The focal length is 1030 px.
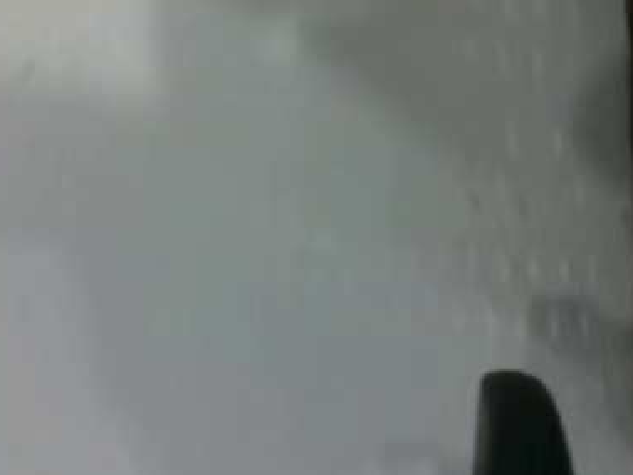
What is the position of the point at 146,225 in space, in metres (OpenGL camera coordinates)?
(-0.028, 0.002, -0.172)

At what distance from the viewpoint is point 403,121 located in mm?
173

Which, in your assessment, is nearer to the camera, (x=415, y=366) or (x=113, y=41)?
(x=113, y=41)

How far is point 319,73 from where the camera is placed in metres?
0.169

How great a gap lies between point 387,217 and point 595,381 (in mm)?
53

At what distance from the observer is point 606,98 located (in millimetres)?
176

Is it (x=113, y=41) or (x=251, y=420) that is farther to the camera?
(x=251, y=420)

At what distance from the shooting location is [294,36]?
0.166 meters

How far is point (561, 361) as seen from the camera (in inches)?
7.50

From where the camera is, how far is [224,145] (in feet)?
0.557

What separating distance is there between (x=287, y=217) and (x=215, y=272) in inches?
0.61

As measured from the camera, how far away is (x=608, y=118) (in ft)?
0.582

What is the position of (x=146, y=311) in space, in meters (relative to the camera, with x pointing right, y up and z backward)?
(-0.029, -0.013, -0.176)

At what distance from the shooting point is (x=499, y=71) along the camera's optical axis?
6.81 inches

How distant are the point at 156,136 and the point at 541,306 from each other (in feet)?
0.247

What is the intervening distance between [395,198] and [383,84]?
0.020m

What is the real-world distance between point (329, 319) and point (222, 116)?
41mm

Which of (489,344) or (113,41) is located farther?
(489,344)

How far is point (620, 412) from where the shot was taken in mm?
195

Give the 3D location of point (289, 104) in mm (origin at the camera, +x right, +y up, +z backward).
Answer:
(-4, 22, -169)
